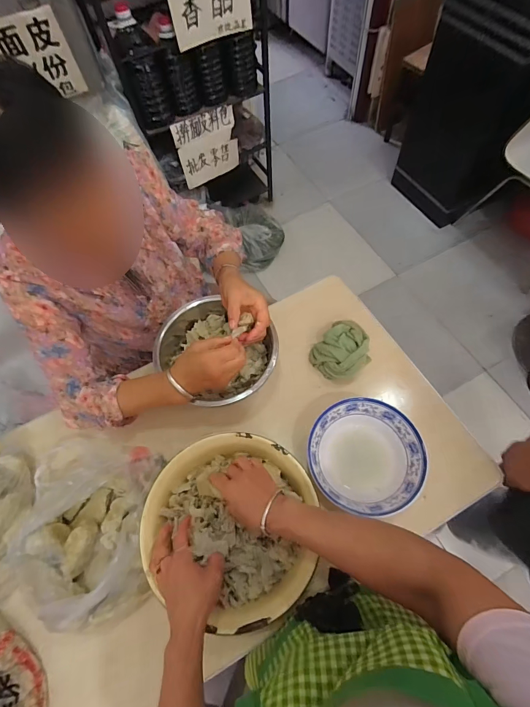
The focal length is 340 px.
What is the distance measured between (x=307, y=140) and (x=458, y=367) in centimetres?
183.3

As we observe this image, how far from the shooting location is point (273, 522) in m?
0.444

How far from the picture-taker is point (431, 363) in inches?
66.85

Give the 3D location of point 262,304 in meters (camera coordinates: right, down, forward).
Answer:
(-0.004, -0.088, 0.634)

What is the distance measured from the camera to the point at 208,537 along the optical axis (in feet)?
1.674

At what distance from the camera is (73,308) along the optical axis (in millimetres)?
679

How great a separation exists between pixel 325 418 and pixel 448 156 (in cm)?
163.8

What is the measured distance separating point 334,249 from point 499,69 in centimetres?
105.5

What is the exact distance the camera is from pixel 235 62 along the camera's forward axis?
134.4 centimetres

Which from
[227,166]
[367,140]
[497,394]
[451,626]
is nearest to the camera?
[451,626]

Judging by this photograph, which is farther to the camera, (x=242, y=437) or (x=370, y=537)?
(x=242, y=437)

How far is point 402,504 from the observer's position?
1.779 ft

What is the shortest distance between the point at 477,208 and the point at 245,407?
62.45 inches

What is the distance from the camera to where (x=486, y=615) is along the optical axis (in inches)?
10.25

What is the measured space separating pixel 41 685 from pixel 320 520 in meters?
0.500

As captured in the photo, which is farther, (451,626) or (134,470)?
(134,470)

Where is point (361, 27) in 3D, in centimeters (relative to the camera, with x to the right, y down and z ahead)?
(50.3, -170.2, 188.3)

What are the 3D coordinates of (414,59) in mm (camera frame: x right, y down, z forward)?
(627, -1228, 1501)

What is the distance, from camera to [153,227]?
2.473ft

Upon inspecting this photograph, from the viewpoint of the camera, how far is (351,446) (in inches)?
25.15

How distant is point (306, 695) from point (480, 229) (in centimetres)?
188.8

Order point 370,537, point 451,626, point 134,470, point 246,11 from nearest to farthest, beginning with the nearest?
point 451,626 → point 370,537 → point 134,470 → point 246,11

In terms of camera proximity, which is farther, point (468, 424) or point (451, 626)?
point (468, 424)
